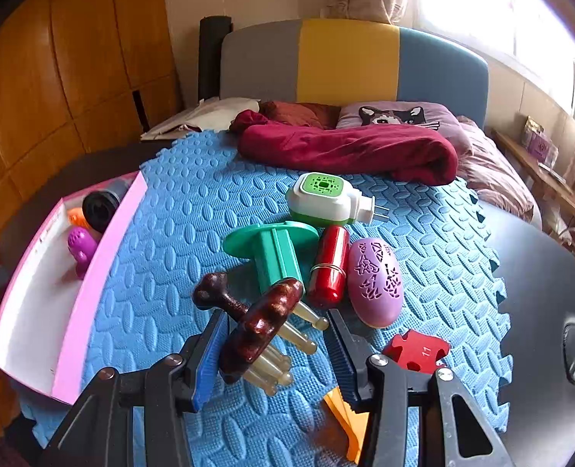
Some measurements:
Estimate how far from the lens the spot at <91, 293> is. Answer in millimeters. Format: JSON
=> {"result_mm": 152}
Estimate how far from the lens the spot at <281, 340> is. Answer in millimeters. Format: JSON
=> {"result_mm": 149}
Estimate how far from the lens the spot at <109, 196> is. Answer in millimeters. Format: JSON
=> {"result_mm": 210}
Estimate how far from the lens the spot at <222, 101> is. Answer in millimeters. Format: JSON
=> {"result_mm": 728}
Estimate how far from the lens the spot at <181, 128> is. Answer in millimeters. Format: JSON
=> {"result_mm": 544}
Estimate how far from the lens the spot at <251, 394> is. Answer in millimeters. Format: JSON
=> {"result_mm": 121}
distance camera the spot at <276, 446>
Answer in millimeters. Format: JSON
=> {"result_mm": 96}
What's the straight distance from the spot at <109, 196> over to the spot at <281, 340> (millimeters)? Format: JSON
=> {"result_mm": 238}
